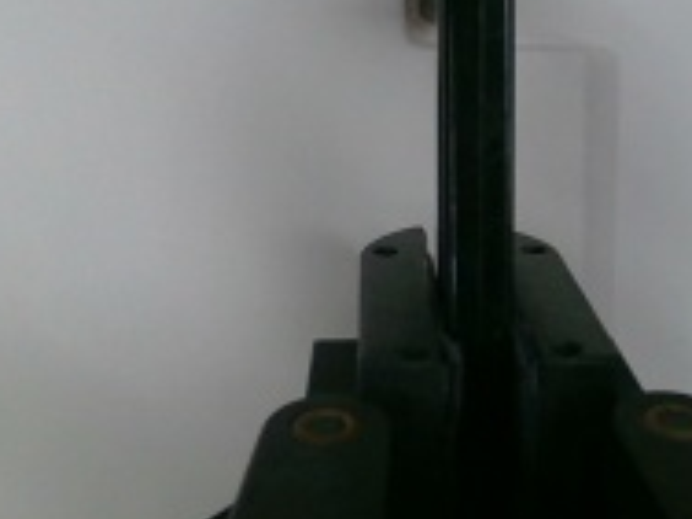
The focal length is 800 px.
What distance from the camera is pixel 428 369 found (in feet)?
0.25

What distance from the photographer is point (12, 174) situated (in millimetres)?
166

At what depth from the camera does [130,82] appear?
16.5 centimetres

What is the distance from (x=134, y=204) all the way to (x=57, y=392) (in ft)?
0.14

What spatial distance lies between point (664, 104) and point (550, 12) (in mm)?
35

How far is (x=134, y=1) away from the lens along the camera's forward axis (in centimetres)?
16.3

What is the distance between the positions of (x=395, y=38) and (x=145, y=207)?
6.4cm

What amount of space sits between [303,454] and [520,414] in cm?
2.3

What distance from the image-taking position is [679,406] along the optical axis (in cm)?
7.3

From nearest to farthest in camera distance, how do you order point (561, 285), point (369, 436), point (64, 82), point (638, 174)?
point (369, 436) → point (561, 285) → point (64, 82) → point (638, 174)

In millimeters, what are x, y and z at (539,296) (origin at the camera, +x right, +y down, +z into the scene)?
(22, 4, 90)

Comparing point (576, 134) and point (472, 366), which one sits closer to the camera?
point (472, 366)

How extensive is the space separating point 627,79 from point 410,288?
0.371ft

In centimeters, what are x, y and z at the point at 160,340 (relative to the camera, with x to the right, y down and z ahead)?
(-3.9, 1.7, 17.4)

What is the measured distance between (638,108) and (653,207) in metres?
0.02

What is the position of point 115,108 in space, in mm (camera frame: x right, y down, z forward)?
(-47, -31, 166)

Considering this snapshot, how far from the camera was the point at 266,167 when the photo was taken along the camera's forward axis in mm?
171

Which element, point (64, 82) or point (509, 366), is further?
point (64, 82)

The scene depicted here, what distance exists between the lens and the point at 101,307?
6.75 inches

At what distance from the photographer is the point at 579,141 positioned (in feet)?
0.60

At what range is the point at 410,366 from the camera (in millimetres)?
78

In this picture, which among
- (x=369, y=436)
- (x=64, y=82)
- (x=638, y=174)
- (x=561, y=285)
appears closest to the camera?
(x=369, y=436)

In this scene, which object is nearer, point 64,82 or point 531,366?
point 531,366
